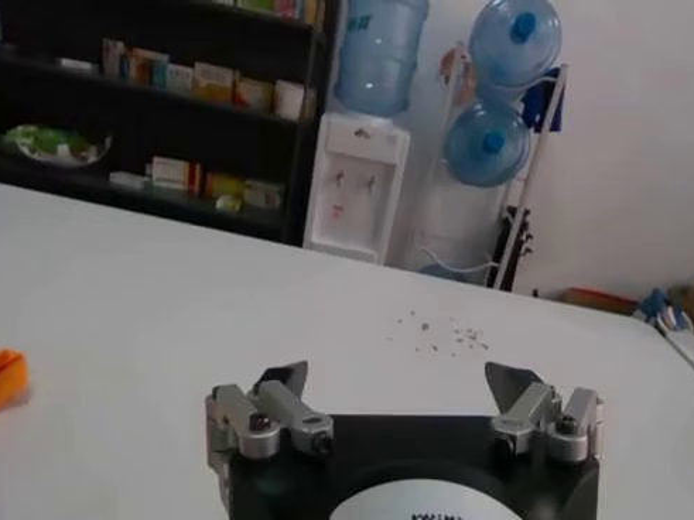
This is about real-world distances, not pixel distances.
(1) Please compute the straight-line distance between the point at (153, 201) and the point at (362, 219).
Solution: About 79.8 cm.
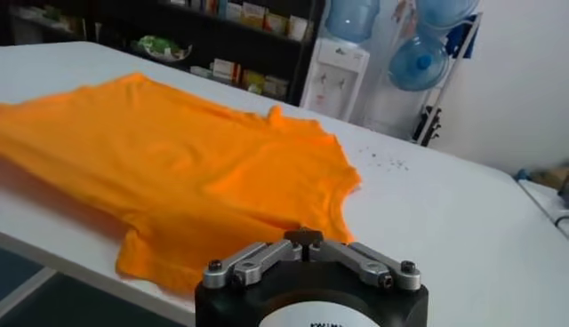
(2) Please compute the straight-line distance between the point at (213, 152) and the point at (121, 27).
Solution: About 222.2 cm.
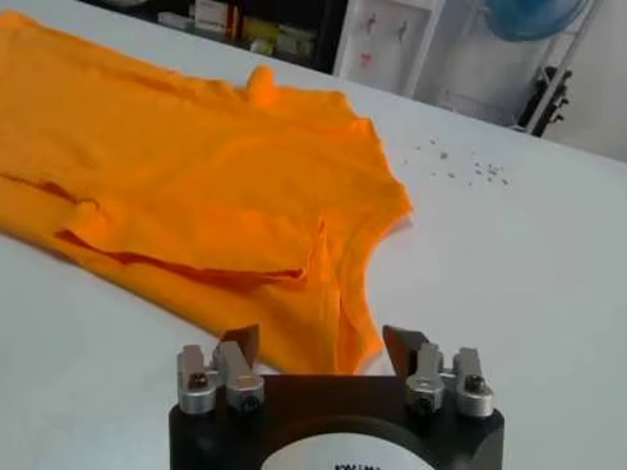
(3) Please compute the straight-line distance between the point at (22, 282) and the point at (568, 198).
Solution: About 49.7 cm.
